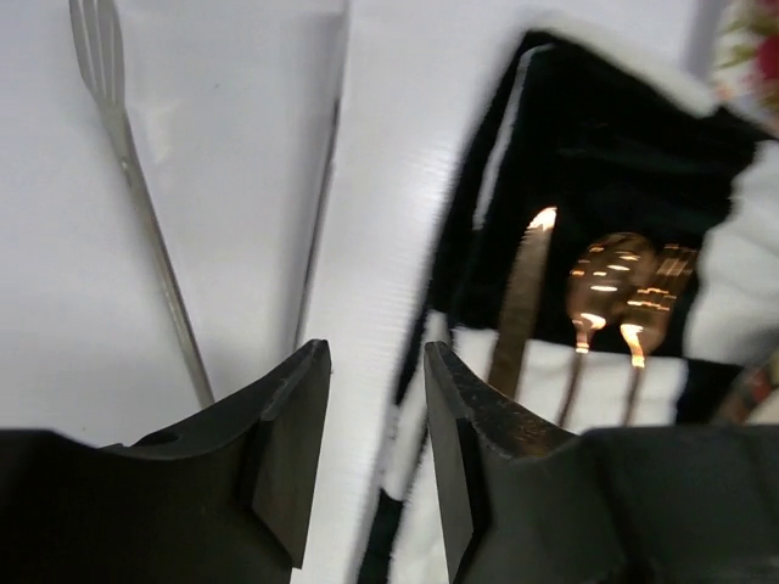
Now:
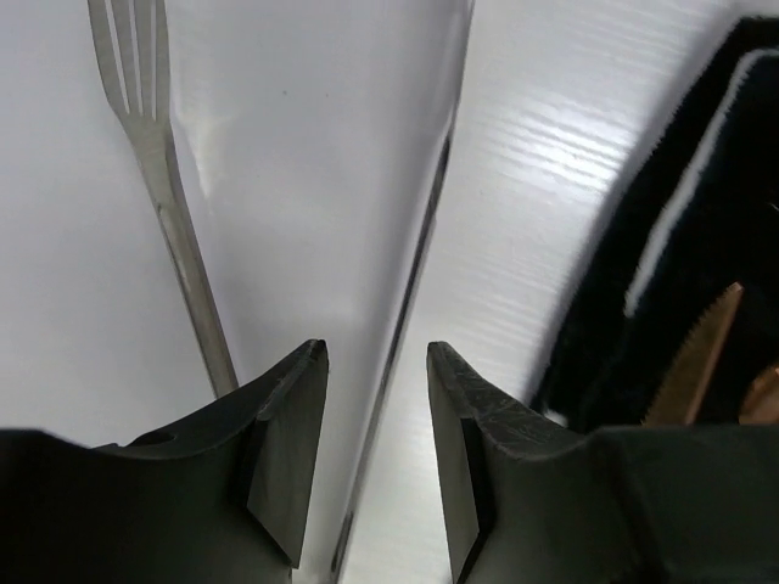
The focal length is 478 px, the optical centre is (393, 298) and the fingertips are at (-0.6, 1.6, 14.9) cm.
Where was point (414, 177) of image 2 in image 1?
[316, 148]
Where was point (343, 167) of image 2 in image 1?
[262, 142]
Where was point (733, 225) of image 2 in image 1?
[539, 163]
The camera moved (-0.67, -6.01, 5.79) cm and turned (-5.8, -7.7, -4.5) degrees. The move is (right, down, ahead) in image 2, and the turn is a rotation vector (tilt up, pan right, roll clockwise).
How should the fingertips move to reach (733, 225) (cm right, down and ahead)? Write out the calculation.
Same point in image 1: (539, 163)
Lens distortion: small
With the camera's turn undone = (539, 163) rotated by (5.8, 7.7, 4.5) degrees = (633, 116)
Disparity in y = 116 - 225 = -109 px
Pixels from centre = 116 - 298 = -182 px
Depth = (focal length * move down - pixels from centre * move ahead) / disparity = (478 * (-6.01) - (-182) * 5.79) / (-109) = (-2872.78 - (-1053.78)) / (-109) = -1819 / (-109) = 16.7 cm
Right of the camera ≈ 12.1 cm
Down from the camera ≈ -2.6 cm
Offset = (right, down, depth) - fingertips = (12.1, -2.6, 16.7) - (-0.6, 1.6, 14.9) = (12.7, -4.2, 1.8) cm
If I closed now, would that point be between the fingertips? no
